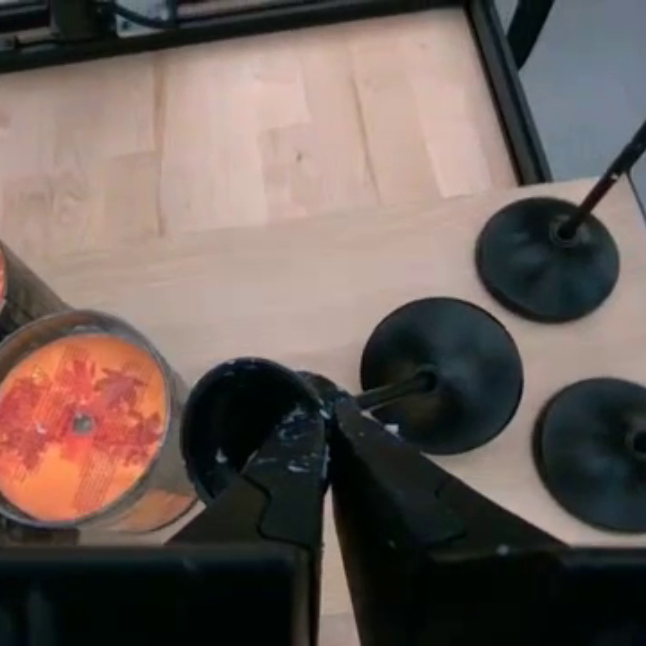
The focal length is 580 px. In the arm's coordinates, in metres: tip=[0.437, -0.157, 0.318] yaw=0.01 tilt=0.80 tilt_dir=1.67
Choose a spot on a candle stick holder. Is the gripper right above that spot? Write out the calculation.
Candle stick holder: at (614, 445)
Where the gripper would land: (321, 550)
Gap right in the image ≈ 0.125 m
Gap up in the image ≈ 0.030 m
Image right, in the arm's axes = (cos(yaw), sin(yaw)) = (cos(0.01), sin(0.01)) = (1.000, 0.010)
Image up, in the arm's axes = (-sin(yaw), cos(yaw)) = (-0.010, 1.000)
Move = gap right × image right + gap up × image up = 0.125 × (1.000, 0.010) + 0.030 × (-0.010, 1.000) = (0.125, 0.031) m
New position = tip + move = (0.437, -0.157) + (0.125, 0.031) = (0.562, -0.126) m
Distance to move = √(0.125² + 0.031²) = 0.129 m
Lined up (within 0.02 m)? 0.129 ≥ 0.02, so no
